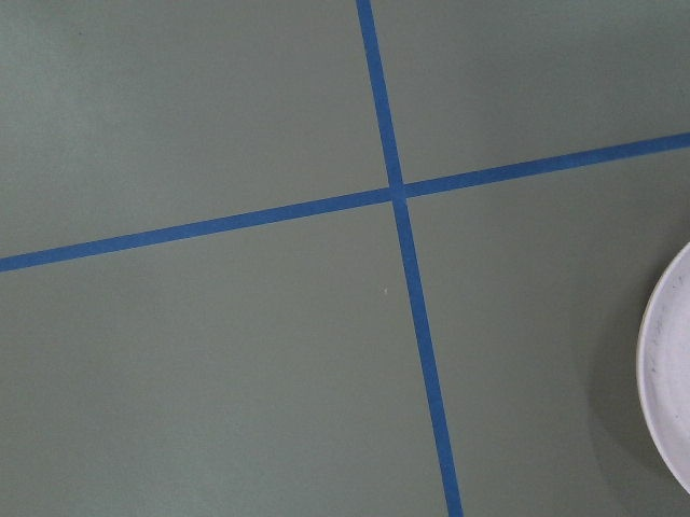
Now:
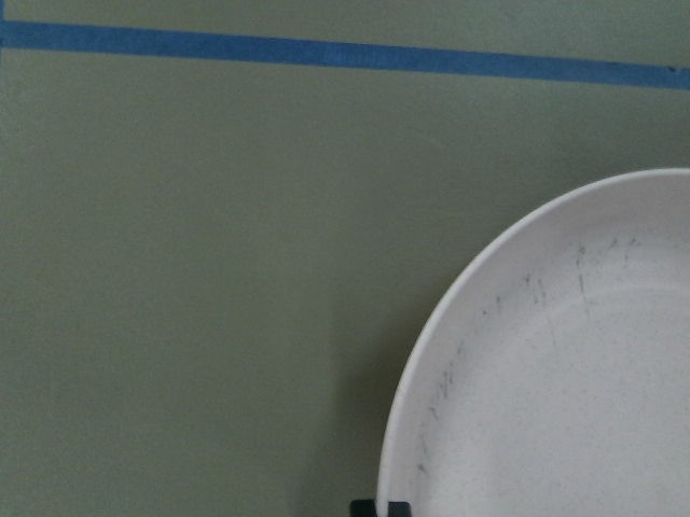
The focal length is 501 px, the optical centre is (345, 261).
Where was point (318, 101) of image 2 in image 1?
[563, 189]
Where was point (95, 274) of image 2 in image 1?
[471, 298]
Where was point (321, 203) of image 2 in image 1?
[574, 243]
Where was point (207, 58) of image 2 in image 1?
[502, 180]
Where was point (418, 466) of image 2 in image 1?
[652, 369]
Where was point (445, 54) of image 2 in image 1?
[630, 145]
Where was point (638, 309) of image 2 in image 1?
out of view
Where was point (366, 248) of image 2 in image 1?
[602, 263]
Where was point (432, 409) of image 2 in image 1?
[655, 341]
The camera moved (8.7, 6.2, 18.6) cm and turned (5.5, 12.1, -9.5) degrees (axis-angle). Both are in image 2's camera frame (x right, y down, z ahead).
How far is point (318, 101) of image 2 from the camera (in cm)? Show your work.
Match in image 1: (563, 189)
Lens distortion: small
Without the rotation = (563, 189) rotated by (-5.5, -12.1, 9.5) degrees = (450, 266)
Parallax in y = 266 - 101 = 165 px
Pixels from centre = 266 - 261 = 5 px
Depth = (focal length * move down - pixels from centre * move ahead) / parallax = (501 * 6.2 - 5 * 18.6) / 165 = (3106.2 - 93) / 165 = 3013.2 / 165 = 18.3 cm
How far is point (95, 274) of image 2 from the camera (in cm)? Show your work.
Match in image 1: (471, 298)
Lens distortion: small
Without the rotation = (471, 298) rotated by (-5.5, -12.1, 9.5) degrees = (352, 356)
Parallax in x = 352 - 95 = 257 px
Pixels from centre = 352 - 345 = 7 px
Depth = (focal length * move right - pixels from centre * move ahead) / parallax = (501 * 8.7 - 7 * 18.6) / 257 = (4358.7 - 130.2) / 257 = 4228.5 / 257 = 16.5 cm
